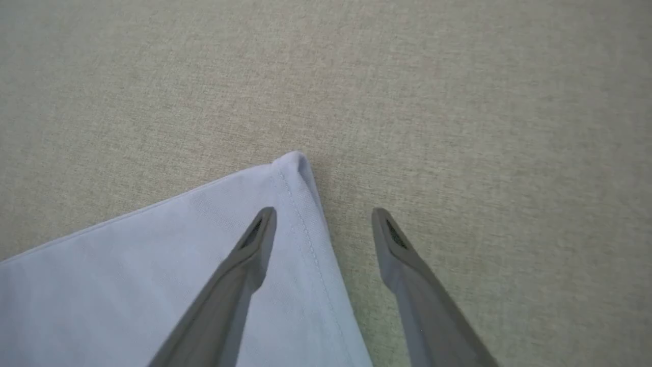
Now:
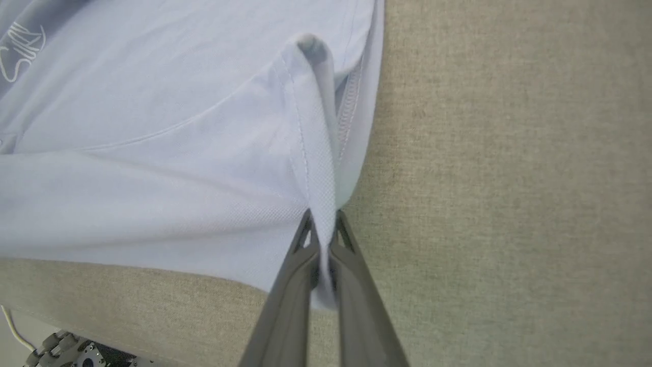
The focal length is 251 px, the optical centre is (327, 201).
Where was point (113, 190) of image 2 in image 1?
out of view
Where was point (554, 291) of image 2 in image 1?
out of view
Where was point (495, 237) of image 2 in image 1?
out of view
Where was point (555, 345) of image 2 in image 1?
out of view
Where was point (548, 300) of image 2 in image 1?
out of view
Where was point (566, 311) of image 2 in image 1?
out of view
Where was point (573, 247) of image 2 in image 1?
out of view
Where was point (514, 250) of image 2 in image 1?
out of view
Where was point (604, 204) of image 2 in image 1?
out of view
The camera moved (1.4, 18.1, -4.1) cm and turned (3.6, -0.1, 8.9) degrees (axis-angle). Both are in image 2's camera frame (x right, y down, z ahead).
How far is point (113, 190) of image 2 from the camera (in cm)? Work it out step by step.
Match in image 1: out of view, so can't triangulate
Estimated depth ~ 16.6 cm
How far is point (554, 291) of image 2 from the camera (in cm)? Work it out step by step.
Match in image 1: out of view, so can't triangulate
Estimated depth ~ 11.4 cm
